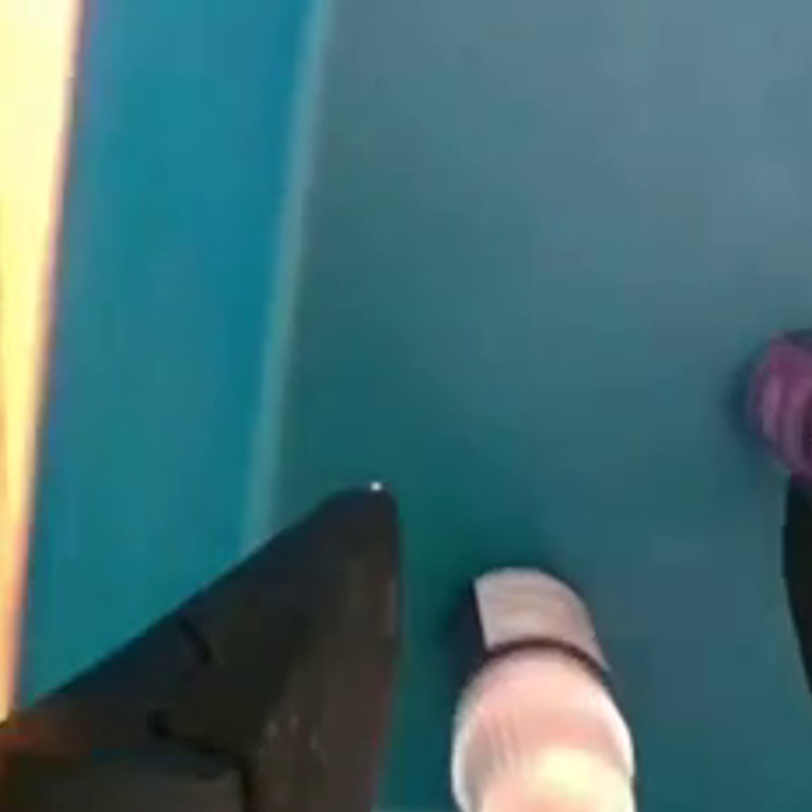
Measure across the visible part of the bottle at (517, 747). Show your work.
True size ~ 1.7 cm
Edge pixels: (453, 747), (631, 747)
Apparent size = 631 - 453 = 178 px
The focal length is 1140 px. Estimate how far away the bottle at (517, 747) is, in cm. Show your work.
Depth = focal length * true size / apparent size = 1140 * 1.7 / 178 = 10.9 cm
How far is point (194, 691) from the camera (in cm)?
6.3
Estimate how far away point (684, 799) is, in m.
0.144
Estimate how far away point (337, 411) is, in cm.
13.4
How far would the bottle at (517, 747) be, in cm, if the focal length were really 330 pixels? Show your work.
Depth = focal length * true size / apparent size = 330 * 1.7 / 178 = 3.2 cm
